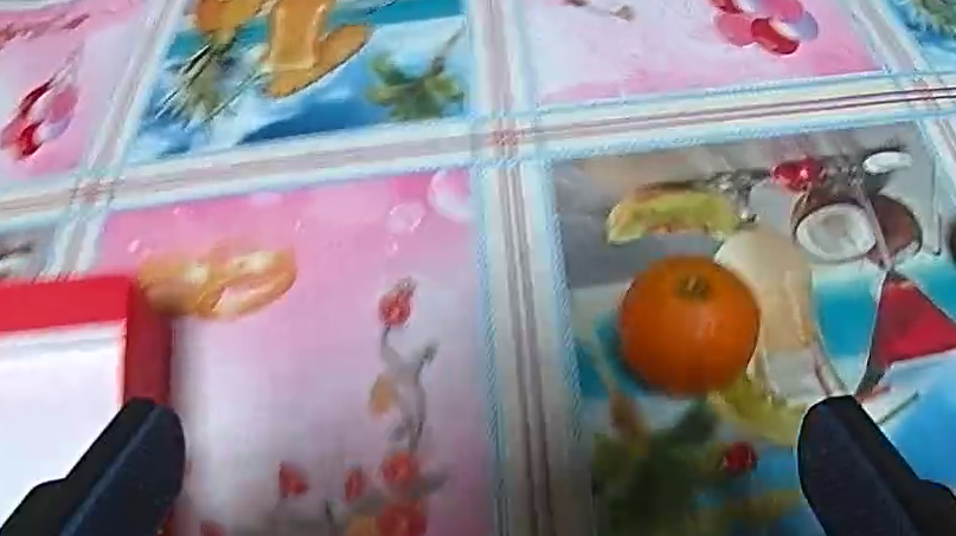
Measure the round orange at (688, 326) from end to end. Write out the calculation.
Real span ≈ 3.0 cm
Edges: (688, 257), (688, 394)
Span in pixels = 394 - 257 = 137 px
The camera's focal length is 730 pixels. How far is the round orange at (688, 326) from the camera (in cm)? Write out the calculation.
Depth = focal length * real span / span in pixels = 730 * 3.0 / 137 = 16.0 cm
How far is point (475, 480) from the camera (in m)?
0.154
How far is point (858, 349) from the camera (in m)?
0.162
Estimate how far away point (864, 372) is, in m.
0.158
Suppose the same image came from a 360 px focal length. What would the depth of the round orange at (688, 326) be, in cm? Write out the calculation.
Depth = focal length * real span / span in pixels = 360 * 3.0 / 137 = 7.9 cm
